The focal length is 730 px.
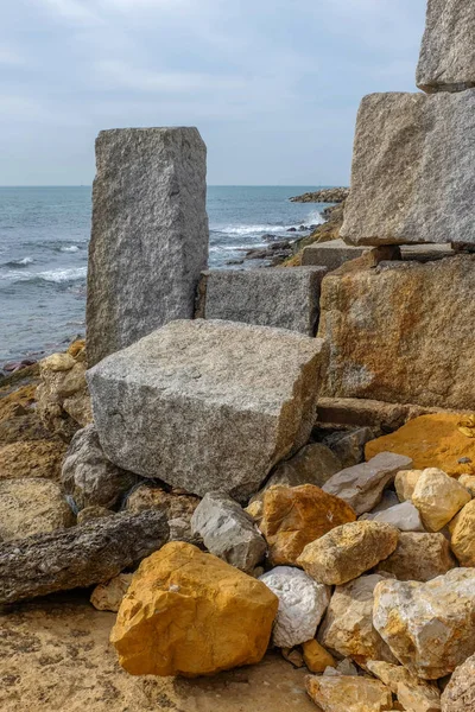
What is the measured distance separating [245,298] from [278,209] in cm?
7507

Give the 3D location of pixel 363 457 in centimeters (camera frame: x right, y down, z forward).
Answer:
(61, 49, 355)

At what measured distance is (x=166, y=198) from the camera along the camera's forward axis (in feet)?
14.7

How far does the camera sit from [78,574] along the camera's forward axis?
108 inches

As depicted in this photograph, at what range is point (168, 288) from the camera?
4586 millimetres

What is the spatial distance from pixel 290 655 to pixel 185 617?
417 mm

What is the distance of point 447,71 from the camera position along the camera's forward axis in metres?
3.45

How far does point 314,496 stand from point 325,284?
1.40m

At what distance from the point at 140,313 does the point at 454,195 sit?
84.0 inches

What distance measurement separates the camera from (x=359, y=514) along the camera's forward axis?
3018 millimetres

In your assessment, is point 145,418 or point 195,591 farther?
point 145,418

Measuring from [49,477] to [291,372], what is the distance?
1726 mm

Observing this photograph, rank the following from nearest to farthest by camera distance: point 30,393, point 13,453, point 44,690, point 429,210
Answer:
point 44,690
point 429,210
point 13,453
point 30,393

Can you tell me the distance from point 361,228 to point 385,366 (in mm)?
724

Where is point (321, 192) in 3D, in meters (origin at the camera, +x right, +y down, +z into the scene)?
(8.21, -16.02, 71.62)

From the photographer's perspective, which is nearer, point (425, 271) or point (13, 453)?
point (425, 271)

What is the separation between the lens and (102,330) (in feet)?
15.8

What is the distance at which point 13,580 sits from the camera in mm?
2695

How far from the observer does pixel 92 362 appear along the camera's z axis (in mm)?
4875

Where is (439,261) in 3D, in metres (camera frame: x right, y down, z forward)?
(1.00, -0.47, 3.62)

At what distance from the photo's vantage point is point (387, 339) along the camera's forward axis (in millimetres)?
3768

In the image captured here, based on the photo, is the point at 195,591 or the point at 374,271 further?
the point at 374,271

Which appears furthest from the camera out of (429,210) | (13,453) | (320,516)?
(13,453)
